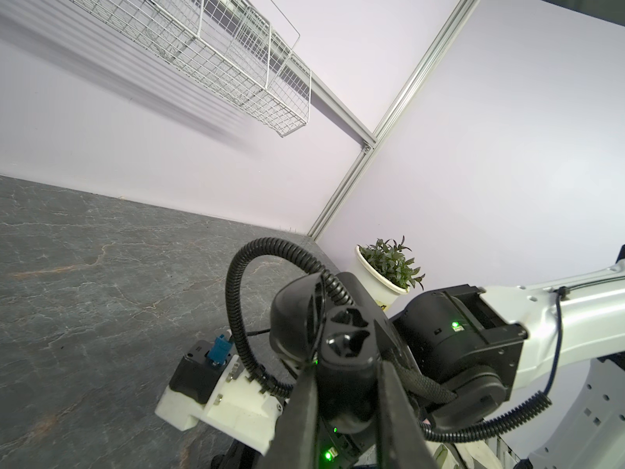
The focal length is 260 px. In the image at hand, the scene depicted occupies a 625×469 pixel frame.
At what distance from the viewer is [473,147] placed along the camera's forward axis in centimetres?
72.2

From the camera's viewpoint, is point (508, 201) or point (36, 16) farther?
point (508, 201)

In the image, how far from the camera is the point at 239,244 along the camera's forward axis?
63.8cm

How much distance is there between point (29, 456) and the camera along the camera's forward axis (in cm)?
22.5

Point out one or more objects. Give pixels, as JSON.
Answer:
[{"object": "open charging case", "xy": [344, 332]}]

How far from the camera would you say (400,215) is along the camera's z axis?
837mm

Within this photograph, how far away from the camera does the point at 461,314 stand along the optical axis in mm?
191

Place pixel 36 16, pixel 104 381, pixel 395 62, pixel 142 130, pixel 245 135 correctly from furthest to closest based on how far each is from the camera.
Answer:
pixel 395 62, pixel 245 135, pixel 142 130, pixel 36 16, pixel 104 381

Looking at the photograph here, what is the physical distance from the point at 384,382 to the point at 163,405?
0.19m

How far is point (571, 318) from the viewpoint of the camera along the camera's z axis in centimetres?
17.9

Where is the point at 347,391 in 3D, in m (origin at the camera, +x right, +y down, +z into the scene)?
(0.011, 0.043, 0.077)

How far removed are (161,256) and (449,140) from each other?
79.4 cm

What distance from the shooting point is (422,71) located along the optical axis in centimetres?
81.0

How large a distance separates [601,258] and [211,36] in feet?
3.01

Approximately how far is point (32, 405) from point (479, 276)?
2.691 feet

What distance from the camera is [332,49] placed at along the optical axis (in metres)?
0.61

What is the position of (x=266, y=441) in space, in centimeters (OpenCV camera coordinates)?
(-3.2, 13.9, 19.6)

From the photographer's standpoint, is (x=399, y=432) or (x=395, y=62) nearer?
(x=399, y=432)
